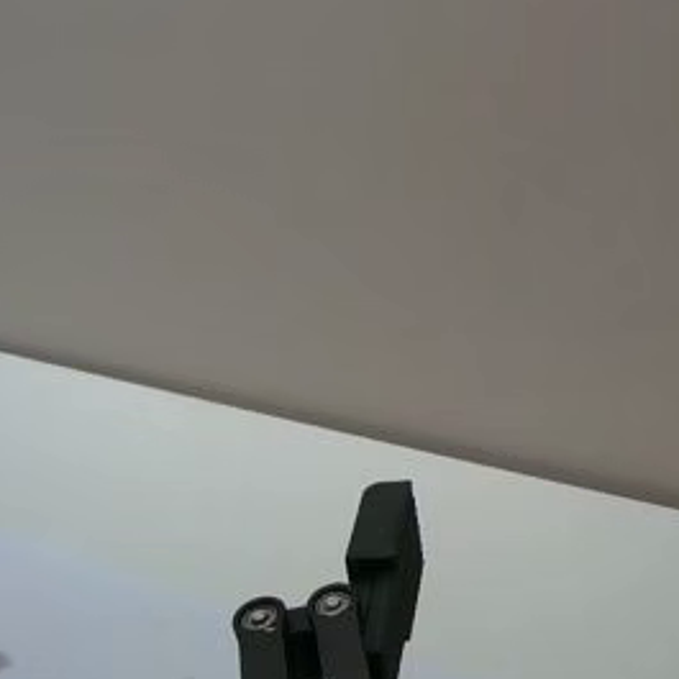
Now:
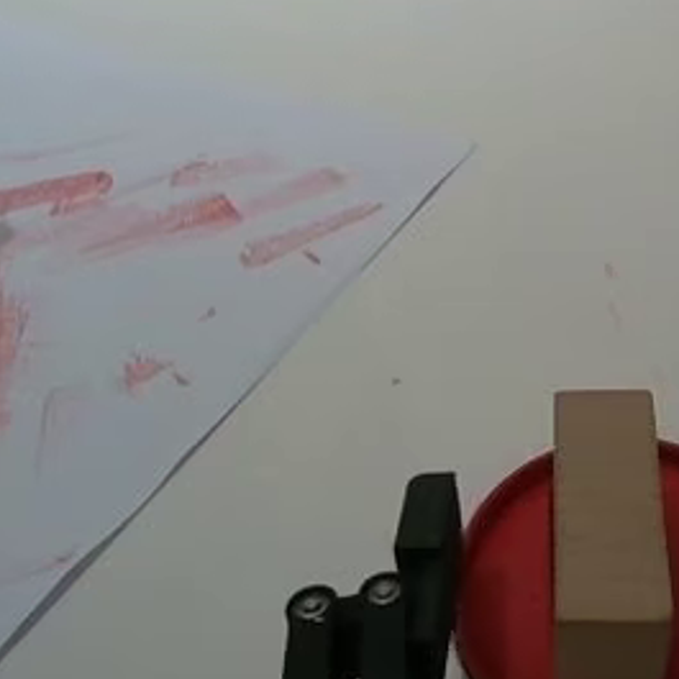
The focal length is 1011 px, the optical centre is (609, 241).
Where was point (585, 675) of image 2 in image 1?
out of view
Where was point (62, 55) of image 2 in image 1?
[111, 587]
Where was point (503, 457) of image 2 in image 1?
out of view
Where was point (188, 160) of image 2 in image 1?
out of view
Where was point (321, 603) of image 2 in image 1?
on the gripper
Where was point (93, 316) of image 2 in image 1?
out of view
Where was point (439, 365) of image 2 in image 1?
out of view
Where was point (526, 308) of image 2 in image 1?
out of view
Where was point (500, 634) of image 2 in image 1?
out of view
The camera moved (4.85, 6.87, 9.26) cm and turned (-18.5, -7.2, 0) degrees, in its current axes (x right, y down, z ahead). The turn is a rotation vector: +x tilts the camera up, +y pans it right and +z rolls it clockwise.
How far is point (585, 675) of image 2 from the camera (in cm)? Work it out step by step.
Same point in image 1: out of view, so can't triangulate
Estimated depth ≈ 14.7 cm
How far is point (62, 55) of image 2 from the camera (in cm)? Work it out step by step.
Same point in image 1: (111, 587)
Lens distortion: too large to triangulate
Estimated depth ≈ 36.2 cm
